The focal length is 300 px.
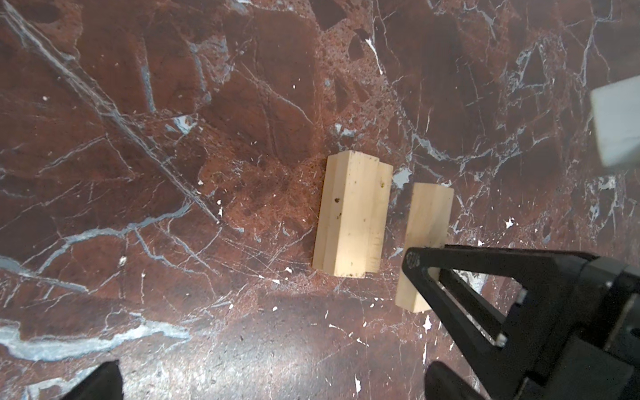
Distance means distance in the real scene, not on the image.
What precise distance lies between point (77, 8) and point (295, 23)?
0.415 ft

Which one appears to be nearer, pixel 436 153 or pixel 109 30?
pixel 109 30

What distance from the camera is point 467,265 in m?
0.165

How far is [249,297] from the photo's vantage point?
0.189m

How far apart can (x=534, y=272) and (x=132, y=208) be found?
0.193 meters

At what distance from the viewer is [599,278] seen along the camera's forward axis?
12.4 cm

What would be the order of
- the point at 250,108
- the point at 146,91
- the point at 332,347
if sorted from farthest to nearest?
the point at 332,347, the point at 250,108, the point at 146,91

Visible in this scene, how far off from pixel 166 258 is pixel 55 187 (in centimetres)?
6.4

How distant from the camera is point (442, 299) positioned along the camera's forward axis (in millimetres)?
174

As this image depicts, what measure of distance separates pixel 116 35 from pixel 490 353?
0.776 ft

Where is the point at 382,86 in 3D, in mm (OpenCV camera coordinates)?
(47, -83, 248)

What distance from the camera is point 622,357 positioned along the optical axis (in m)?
0.109

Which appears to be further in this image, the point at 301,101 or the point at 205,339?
the point at 301,101

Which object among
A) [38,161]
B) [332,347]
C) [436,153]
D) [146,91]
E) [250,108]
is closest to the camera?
[38,161]

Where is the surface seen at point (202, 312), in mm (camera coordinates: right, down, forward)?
(-72, 64, 173)

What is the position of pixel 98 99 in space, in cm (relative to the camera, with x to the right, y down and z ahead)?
(-11.6, -4.9, 14.3)

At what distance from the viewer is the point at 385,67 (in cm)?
24.9

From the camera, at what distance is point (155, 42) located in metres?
0.158

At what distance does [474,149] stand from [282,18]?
212 millimetres

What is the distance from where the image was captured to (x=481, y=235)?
0.319m

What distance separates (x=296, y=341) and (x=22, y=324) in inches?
6.17

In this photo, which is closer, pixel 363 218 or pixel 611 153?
pixel 611 153

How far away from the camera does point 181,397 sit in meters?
0.166
